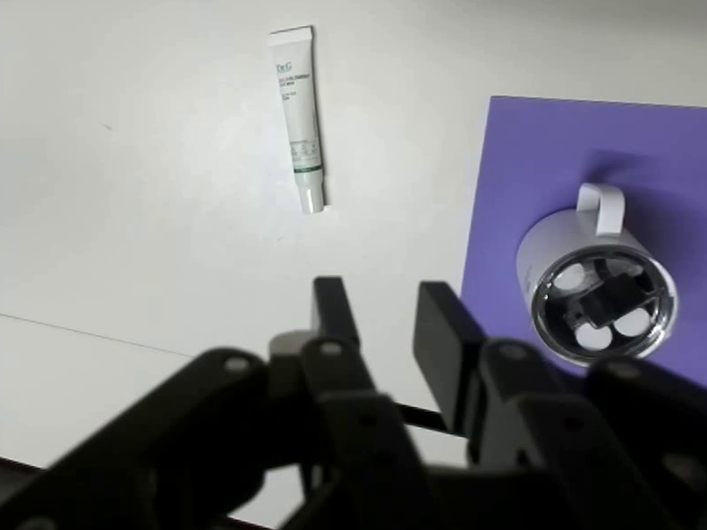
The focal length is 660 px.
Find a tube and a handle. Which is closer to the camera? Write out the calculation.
Tube: pixel (292, 43), depth: about 50.6 cm
Handle: pixel (606, 193), depth: about 41.5 cm
Comparison: 41.5 < 50.6
Closer: handle
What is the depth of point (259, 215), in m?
0.56
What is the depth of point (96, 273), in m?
0.62
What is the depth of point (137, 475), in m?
0.09
